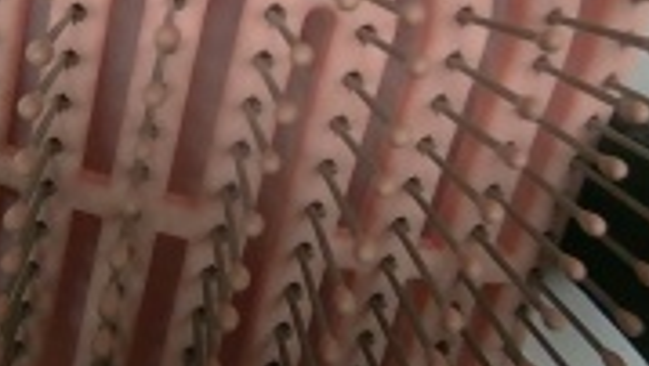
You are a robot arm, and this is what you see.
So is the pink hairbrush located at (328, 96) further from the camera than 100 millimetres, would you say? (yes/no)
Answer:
No
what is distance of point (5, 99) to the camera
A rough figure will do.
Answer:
73 millimetres
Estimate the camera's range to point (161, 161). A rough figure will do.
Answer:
75 millimetres
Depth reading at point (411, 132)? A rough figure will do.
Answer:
79 millimetres
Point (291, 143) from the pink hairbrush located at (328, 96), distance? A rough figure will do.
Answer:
6 millimetres
